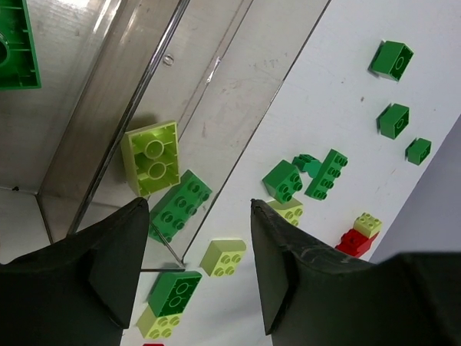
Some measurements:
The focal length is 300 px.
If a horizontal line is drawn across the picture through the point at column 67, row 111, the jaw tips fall below it.
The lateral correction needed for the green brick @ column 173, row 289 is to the left.
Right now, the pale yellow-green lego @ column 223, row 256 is 0.167 m from the gripper tips.
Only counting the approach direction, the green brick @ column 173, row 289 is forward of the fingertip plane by 0.009 m.
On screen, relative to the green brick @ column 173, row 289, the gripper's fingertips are higher.
